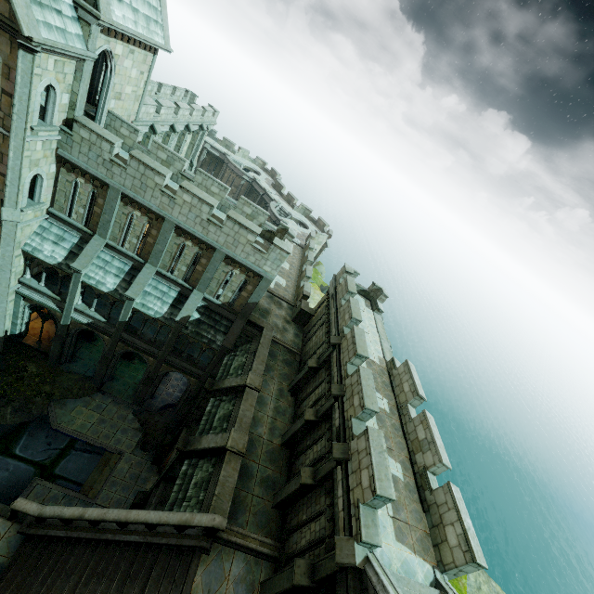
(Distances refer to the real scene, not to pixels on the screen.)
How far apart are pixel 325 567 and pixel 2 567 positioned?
440 inches

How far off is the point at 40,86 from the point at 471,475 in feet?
261

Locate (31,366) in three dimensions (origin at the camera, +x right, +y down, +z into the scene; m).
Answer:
(-18.38, 4.78, 20.53)

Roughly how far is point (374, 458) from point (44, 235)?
20787 millimetres

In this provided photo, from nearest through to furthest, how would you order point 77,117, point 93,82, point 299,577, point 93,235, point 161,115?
1. point 299,577
2. point 77,117
3. point 93,235
4. point 93,82
5. point 161,115

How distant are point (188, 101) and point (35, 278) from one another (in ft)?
86.2

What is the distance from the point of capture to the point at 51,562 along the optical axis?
33.8ft

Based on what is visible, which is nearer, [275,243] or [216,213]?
[275,243]

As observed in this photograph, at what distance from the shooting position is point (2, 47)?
1141 centimetres

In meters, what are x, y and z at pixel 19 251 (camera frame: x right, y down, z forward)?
(-15.87, -2.58, 17.02)

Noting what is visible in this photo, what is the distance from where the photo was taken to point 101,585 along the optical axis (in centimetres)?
979

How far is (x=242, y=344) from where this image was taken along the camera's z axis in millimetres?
20062

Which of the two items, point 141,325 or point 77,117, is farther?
point 141,325

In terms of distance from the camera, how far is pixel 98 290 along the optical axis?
60.2ft

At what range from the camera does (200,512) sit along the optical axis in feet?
36.8

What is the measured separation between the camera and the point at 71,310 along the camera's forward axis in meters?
18.8

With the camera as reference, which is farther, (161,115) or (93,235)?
(161,115)

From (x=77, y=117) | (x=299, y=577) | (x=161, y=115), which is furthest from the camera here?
(x=161, y=115)

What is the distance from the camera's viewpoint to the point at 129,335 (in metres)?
19.7

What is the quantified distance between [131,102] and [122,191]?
23.8 ft

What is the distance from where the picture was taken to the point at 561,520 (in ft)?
234

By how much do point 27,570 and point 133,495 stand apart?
918 cm

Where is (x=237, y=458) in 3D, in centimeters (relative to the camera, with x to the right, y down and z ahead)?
(-253, 682, 1257)
